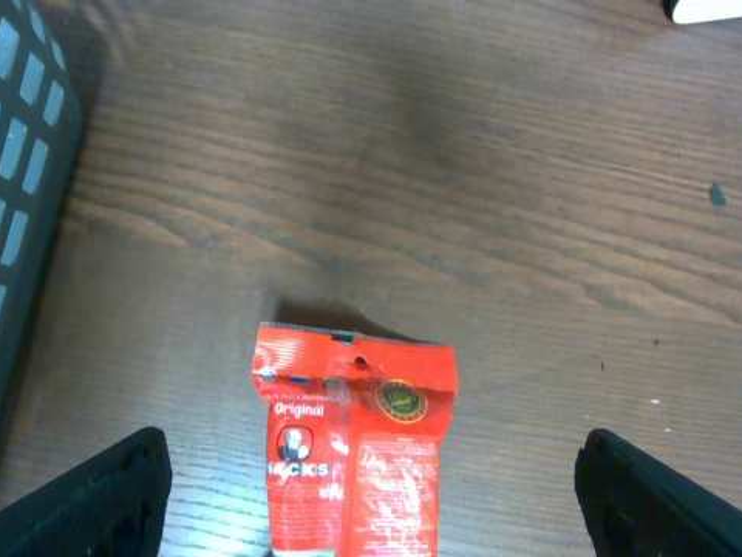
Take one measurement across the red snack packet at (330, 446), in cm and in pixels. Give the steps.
Physical size ~ 8.5 cm
Edges: (268, 439), (437, 459)
Size in pixels = sqrt((437 - 268)**2 + (459 - 439)**2) = 170 px
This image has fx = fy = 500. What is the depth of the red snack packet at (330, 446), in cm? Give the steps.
Depth = focal length * physical size / size in pixels = 500 * 8.5 / 170 = 25.0 cm
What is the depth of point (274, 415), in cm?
24.5
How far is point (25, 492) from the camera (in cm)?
26.7
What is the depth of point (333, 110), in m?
0.314
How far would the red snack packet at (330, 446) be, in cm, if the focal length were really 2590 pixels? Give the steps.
Depth = focal length * physical size / size in pixels = 2590 * 8.5 / 170 = 129.5 cm
